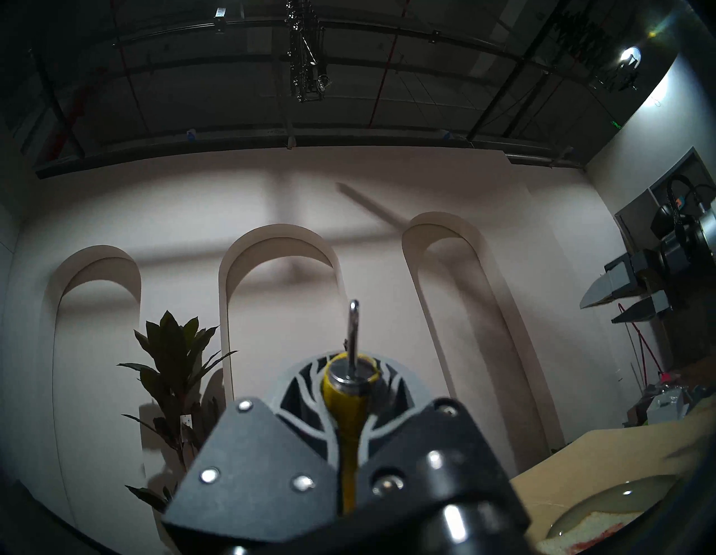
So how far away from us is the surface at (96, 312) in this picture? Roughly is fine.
approx. 160 centimetres
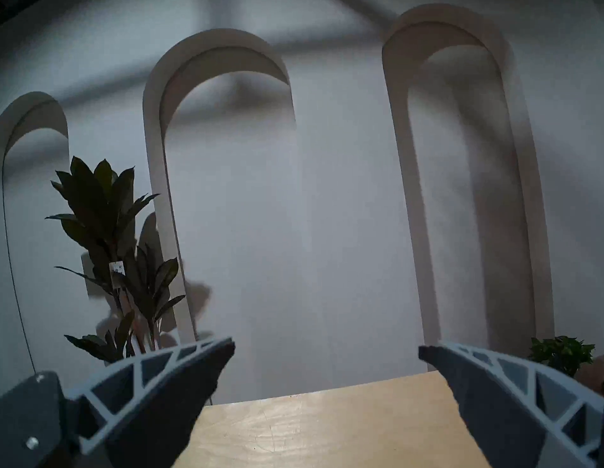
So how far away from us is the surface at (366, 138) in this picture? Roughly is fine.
approx. 158 centimetres
